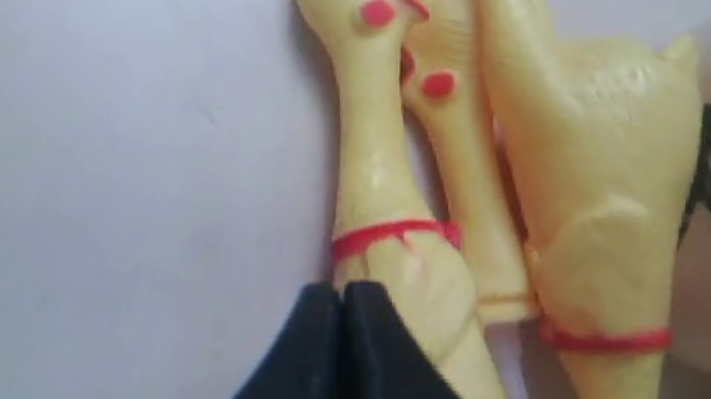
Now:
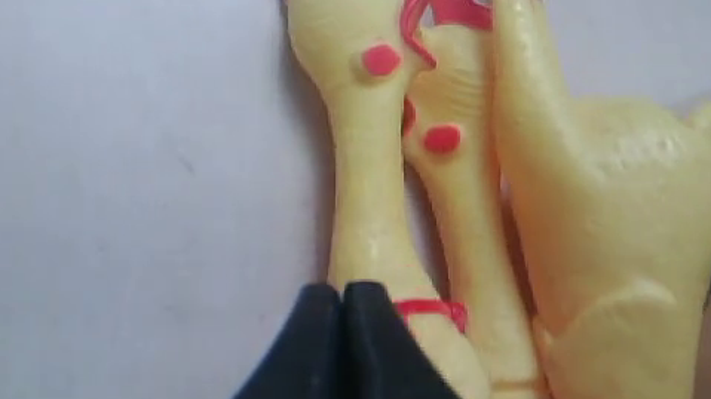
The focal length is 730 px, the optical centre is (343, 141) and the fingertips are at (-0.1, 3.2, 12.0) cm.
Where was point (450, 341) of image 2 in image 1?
[444, 254]
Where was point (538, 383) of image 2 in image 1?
[528, 297]
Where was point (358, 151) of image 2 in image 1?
[360, 95]
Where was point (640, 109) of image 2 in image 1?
[615, 45]
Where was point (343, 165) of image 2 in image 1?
[346, 108]
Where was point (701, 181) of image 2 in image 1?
[670, 107]
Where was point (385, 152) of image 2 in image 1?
[384, 94]
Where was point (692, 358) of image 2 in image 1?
[668, 268]
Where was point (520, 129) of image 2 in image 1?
[505, 70]
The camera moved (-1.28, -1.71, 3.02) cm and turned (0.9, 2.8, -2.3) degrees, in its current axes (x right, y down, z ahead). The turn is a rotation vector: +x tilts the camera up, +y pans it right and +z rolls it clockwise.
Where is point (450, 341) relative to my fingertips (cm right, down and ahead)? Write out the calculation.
In image 1: (444, 254)
Lens distortion: small
Corrected for the turn = (444, 254) rotated by (-0.9, -2.8, 2.3) degrees = (403, 268)
Disparity in y = 268 − 341 = -73 px
Pixels from centre = 268 − 141 = 127 px
Depth = (focal length × move down − pixels from centre × move ahead) ÷ disparity = (730 × (-1.71) − 127 × 3.02) ÷ (-73) = (-1248.3 − 383.54) ÷ (-73) = -1631.84 ÷ (-73) = 22.4 cm
Right of the camera = (x − centre x) × depth ÷ focal length = (450 − 343) × 22.4 ÷ 730 = 3.3 cm
Down from the camera = (y − centre y) × depth ÷ focal length = (341 − 141) × 22.4 ÷ 730 = 6.1 cm
From the fingertips = (right, down, depth) − fingertips = (3.3, 6.1, 22.4) − (-0.1, 3.2, 12.0) = (3.4, 2.9, 10.4) cm
If I closed now, would that point be between the fingertips? no
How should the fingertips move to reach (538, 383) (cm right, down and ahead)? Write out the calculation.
In image 1: (528, 297)
Lens distortion: small
Corrected for the turn = (528, 297) rotated by (-0.9, -2.8, 2.3) degrees = (485, 314)
Disparity in y = 314 − 383 = -69 px
Pixels from centre = 314 − 141 = 173 px
Depth = (focal length × move down − pixels from centre × move ahead) ÷ disparity = (730 × (-1.71) − 173 × 3.02) ÷ (-69) = (-1248.3 − 522.46) ÷ (-69) = -1770.76 ÷ (-69) = 25.7 cm
Right of the camera = (x − centre x) × depth ÷ focal length = (538 − 343) × 25.7 ÷ 730 = 6.9 cm
Down from the camera = (y − centre y) × depth ÷ focal length = (383 − 141) × 25.7 ÷ 730 = 8.5 cm
From the fingertips = (right, down, depth) − fingertips = (6.9, 8.5, 25.7) − (-0.1, 3.2, 12.0) = (7.0, 5.3, 13.7) cm
If I closed now, would that point be between the fingertips? no
